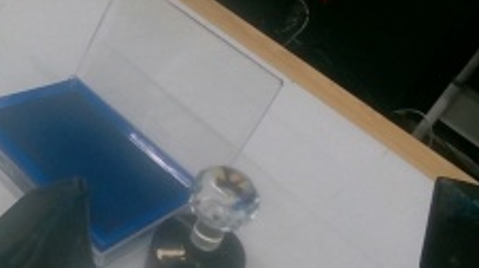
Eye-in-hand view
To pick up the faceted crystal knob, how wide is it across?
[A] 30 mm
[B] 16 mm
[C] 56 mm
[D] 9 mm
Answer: [A]
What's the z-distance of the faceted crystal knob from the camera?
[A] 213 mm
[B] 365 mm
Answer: [A]
